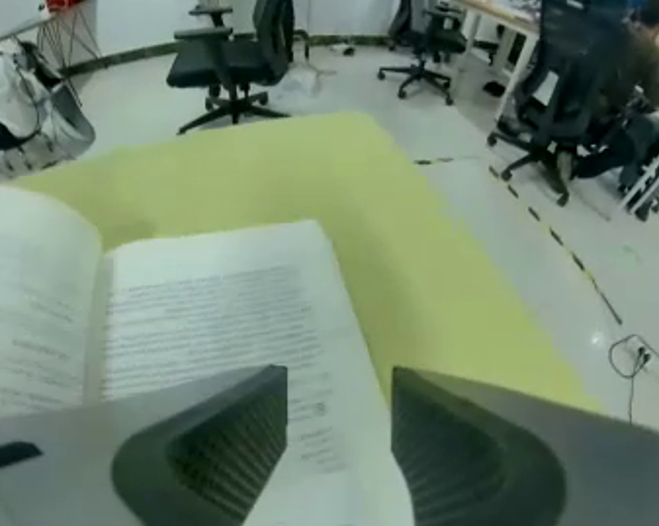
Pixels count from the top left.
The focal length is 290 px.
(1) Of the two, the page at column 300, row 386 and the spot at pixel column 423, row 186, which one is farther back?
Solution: the spot at pixel column 423, row 186
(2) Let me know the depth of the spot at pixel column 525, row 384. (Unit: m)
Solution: 0.21 m
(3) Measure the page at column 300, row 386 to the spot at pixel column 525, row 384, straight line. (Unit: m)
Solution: 0.18 m
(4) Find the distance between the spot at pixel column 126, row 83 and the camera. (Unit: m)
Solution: 2.02 m
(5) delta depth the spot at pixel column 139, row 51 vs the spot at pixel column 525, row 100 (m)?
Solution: 1.05 m
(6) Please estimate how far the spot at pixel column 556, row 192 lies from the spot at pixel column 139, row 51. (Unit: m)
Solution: 3.85 m
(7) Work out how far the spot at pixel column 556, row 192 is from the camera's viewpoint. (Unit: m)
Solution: 1.49 m
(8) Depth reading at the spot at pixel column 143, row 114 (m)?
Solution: 1.72 m
